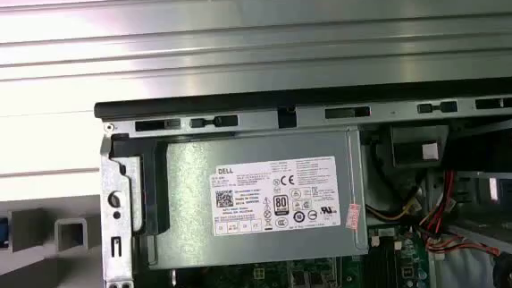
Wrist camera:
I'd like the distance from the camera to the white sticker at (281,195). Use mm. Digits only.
216

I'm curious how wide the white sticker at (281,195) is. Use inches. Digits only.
1.7

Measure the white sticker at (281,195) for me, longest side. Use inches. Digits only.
3.0

